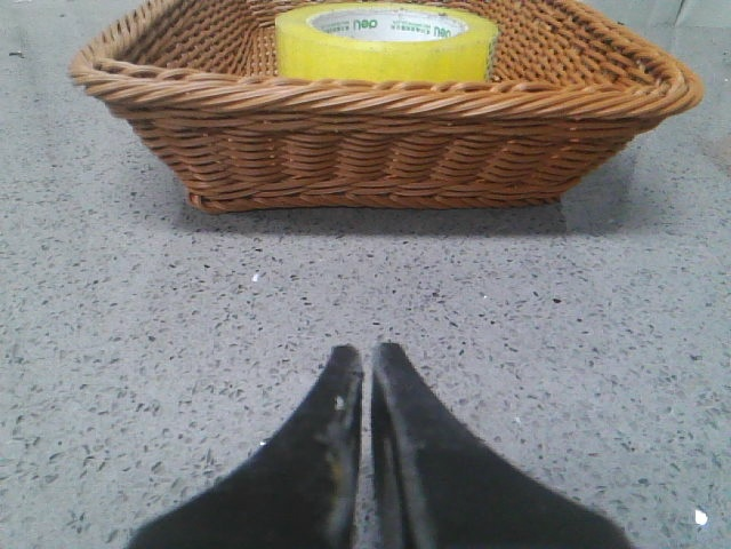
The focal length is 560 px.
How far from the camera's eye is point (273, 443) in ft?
0.240

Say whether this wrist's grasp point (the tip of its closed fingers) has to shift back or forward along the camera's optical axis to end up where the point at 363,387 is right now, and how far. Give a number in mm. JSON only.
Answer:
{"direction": "back", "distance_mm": 26}

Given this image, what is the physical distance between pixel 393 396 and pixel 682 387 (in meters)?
0.134

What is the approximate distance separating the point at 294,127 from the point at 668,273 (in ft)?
0.519

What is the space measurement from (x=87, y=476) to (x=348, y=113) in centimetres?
13.5

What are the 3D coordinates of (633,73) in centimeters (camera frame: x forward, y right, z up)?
(25.0, 11.8, 7.8)

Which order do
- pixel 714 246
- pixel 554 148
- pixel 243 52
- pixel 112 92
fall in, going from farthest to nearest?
pixel 243 52 > pixel 714 246 > pixel 554 148 > pixel 112 92

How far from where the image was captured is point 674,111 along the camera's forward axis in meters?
0.205

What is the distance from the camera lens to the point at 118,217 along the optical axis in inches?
9.71

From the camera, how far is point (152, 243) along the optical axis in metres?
0.233

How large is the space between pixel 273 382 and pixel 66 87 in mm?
301

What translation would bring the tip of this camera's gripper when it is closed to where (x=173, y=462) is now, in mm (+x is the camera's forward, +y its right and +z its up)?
(35, -51, -23)

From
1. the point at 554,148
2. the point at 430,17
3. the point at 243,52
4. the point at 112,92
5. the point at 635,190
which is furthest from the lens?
the point at 243,52

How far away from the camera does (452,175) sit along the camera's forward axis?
9.38 inches

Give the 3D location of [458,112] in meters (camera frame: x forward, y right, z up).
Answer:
(0.197, 0.032, 0.048)

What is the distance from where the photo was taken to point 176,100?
0.189m

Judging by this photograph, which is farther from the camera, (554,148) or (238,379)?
(554,148)

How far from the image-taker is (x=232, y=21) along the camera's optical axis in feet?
1.349

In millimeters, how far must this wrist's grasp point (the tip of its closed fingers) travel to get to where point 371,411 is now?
19

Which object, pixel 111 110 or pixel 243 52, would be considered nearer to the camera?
pixel 111 110

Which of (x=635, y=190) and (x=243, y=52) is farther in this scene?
(x=243, y=52)

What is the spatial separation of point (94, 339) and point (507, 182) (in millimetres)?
171

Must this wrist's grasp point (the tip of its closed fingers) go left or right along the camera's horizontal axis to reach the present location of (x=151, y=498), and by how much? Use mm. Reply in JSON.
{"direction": "left", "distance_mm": 54}

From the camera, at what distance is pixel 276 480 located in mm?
63

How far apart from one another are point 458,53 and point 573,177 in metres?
0.074

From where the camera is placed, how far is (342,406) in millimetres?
84

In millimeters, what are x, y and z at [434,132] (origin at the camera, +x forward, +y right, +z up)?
(210, 25, 44)
